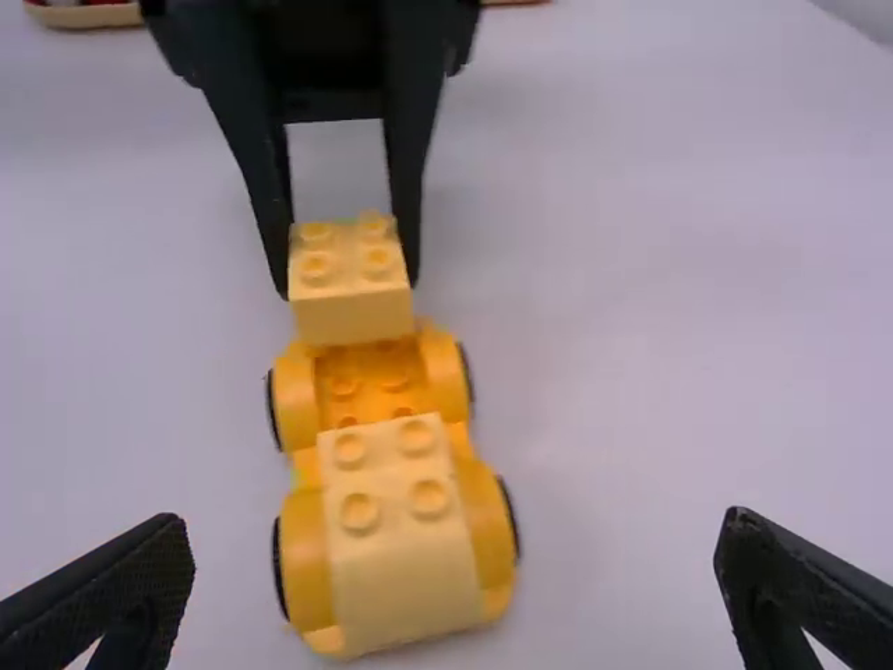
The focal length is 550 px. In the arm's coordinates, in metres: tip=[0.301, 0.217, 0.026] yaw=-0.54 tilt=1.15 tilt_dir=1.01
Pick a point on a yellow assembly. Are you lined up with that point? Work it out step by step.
Yellow assembly: pixel (395, 533)
Spot straight below the gripper: (445, 591)
Offset right in the picture ≈ -0.012 m
Offset up in the picture ≈ 0.012 m
Picture right, in the arm's axes = (cos(yaw), sin(yaw)) = (cos(-0.54), sin(-0.54)) = (0.858, -0.514)
Picture up, in the arm's axes = (-sin(yaw), cos(yaw)) = (0.514, 0.858)
Move = offset right × picture right + offset up × picture up = -0.012 × (0.858, -0.514) + 0.012 × (0.514, 0.858) = (-0.004, 0.016) m
Goal = tip + move = (0.301, 0.217) + (-0.004, 0.016) = (0.297, 0.233) m
Length of the move = √((-0.004)² + 0.016²) = 0.016 m
Lined up (within 0.02 m)? 0.016 < 0.02, so yes
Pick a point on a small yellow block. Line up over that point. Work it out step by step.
Small yellow block: pixel (349, 282)
Spot straight below the gripper: (445, 591)
Offset right in the picture ≈ -0.027 m
Offset up in the picture ≈ 0.072 m
Picture right, in the arm's axes = (cos(yaw), sin(yaw)) = (cos(-0.54), sin(-0.54)) = (0.858, -0.514)
Picture up, in the arm's axes = (-sin(yaw), cos(yaw)) = (0.514, 0.858)
Move = offset right × picture right + offset up × picture up = -0.027 × (0.858, -0.514) + 0.072 × (0.514, 0.858) = (0.014, 0.076) m
Goal = tip + move = (0.301, 0.217) + (0.014, 0.076) = (0.315, 0.293) m
Length of the move = √(0.014² + 0.076²) = 0.077 m
Lined up to begin with (within 0.02 m)? 0.077 ≥ 0.02, so no
